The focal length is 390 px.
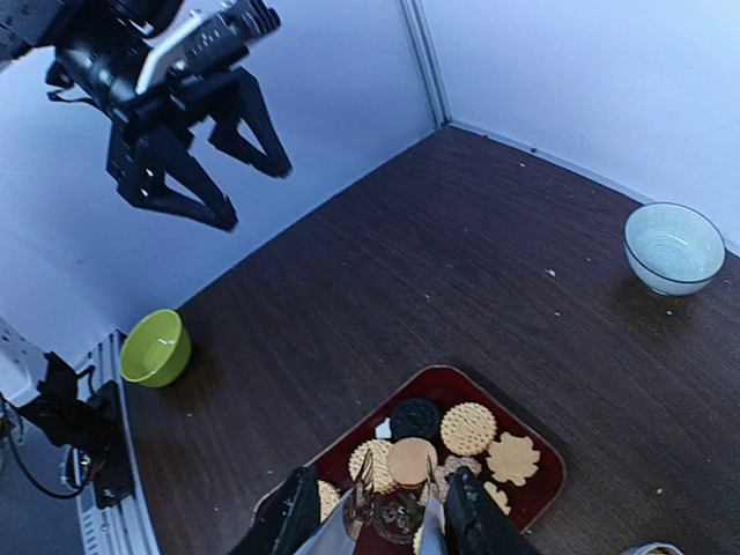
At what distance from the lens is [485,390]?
1.121 feet

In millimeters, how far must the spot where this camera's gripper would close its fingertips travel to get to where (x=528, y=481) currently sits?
236

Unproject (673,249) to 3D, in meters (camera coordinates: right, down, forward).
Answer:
(0.318, -0.027, 0.336)

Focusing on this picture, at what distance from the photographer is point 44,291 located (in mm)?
473

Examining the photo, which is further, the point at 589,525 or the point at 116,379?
the point at 116,379

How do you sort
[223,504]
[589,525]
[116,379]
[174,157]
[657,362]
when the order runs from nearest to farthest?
[174,157] → [589,525] → [657,362] → [223,504] → [116,379]

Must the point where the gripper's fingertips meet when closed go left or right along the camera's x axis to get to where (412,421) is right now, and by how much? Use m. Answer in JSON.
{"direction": "right", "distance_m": 0.030}

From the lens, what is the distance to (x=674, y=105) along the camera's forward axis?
332 millimetres

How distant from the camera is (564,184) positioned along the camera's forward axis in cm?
49.0

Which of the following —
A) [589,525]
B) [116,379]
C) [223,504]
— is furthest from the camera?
[116,379]

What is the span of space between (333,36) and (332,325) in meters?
0.450

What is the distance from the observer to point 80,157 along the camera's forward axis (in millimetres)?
430

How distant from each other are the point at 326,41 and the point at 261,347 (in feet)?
1.540

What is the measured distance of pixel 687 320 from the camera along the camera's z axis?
1.009ft

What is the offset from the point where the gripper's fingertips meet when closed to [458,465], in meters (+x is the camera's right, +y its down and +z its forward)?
(0.065, 0.101, 0.198)

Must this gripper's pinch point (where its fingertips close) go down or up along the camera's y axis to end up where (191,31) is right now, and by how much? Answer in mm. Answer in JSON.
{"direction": "up", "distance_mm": 187}

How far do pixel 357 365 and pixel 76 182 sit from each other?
0.473 meters

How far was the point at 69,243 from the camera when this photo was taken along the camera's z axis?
1.548 feet

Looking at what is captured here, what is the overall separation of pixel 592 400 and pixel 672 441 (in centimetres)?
8.5

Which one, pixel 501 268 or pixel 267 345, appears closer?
pixel 501 268

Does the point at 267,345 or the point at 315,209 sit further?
the point at 315,209

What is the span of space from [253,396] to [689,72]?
1.994 feet

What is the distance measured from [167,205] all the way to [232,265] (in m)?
0.377

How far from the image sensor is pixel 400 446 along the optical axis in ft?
0.994

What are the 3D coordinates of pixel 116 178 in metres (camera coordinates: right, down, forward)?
(-0.174, -0.065, 0.218)

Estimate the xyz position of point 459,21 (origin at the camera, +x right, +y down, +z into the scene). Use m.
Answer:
(0.134, -0.407, 0.531)

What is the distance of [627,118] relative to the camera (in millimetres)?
403
